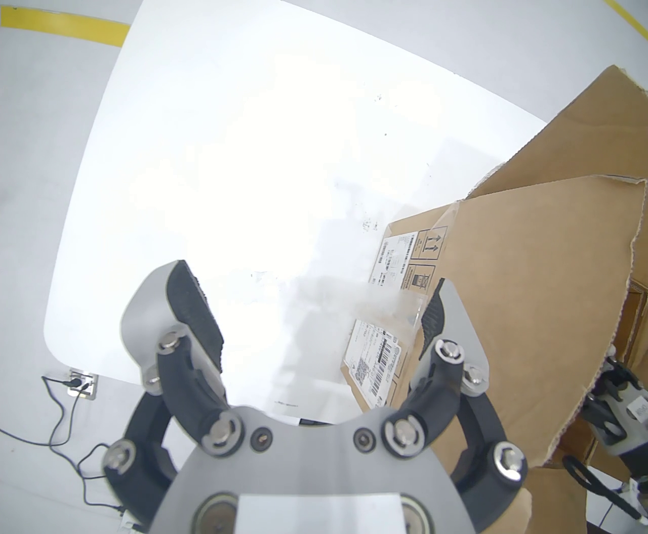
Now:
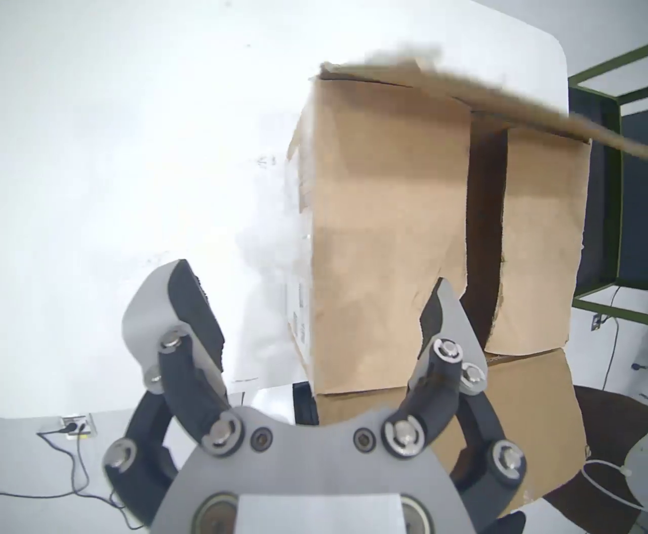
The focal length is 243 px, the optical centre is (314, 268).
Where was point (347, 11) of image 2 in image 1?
[468, 126]
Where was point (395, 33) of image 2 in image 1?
[502, 152]
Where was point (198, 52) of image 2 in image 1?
[346, 128]
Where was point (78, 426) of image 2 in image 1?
[82, 383]
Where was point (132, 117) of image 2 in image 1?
[281, 161]
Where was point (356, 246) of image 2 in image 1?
hidden
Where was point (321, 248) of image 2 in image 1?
hidden
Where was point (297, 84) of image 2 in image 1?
[413, 173]
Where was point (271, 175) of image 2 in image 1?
[369, 237]
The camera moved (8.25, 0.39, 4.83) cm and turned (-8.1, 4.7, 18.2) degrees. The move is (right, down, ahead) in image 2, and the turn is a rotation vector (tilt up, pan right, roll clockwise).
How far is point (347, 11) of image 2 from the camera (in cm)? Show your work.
Same point in image 1: (468, 126)
Lens distortion: too large to triangulate
Depth by eye ≈ 29.9 cm
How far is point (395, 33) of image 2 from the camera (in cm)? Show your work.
Same point in image 1: (502, 152)
Lens distortion: too large to triangulate
Depth by eye ≈ 31.7 cm
